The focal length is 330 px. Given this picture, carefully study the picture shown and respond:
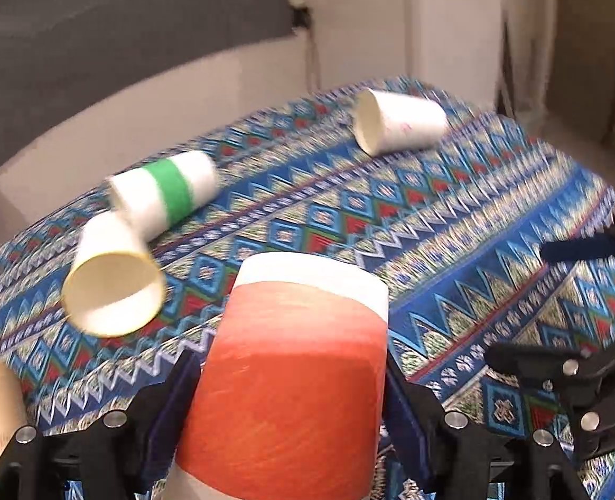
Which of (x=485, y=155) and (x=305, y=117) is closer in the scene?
(x=485, y=155)

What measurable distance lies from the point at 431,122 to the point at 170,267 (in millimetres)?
305

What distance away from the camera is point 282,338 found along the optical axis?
9.1 centimetres

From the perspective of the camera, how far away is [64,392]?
177 millimetres

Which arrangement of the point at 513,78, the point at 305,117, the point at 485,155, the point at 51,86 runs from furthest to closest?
the point at 513,78 > the point at 51,86 > the point at 305,117 > the point at 485,155

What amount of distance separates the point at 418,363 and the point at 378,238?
11.1cm

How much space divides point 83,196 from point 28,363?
258 mm

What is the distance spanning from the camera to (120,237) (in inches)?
7.91

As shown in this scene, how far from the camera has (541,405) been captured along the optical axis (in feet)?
0.493

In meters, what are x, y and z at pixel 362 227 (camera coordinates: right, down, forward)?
(0.046, -0.020, 0.272)

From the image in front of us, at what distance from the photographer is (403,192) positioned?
0.302m

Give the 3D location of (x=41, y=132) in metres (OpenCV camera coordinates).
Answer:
(-0.804, -0.386, 0.704)

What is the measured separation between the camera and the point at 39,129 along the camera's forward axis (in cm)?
69.3

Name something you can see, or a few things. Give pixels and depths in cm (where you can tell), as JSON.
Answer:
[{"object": "patterned tablecloth", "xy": [469, 247], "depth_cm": 24.7}, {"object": "orange band", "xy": [290, 405]}]

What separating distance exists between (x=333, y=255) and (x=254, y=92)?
1.003 m

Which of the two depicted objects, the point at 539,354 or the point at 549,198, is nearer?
the point at 539,354

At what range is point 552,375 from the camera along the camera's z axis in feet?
0.320

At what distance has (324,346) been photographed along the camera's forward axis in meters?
0.090
